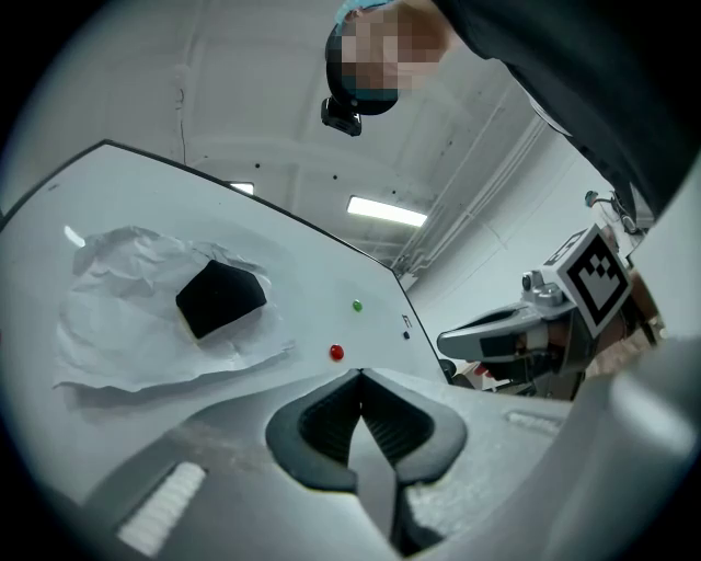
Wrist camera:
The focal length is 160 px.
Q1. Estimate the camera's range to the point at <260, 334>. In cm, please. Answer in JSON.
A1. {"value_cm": 21.2}

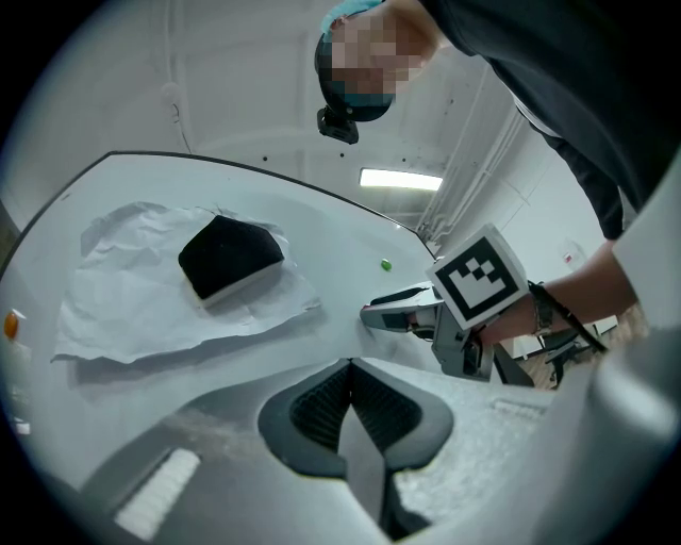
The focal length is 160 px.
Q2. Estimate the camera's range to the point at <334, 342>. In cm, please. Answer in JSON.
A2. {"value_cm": 19.2}

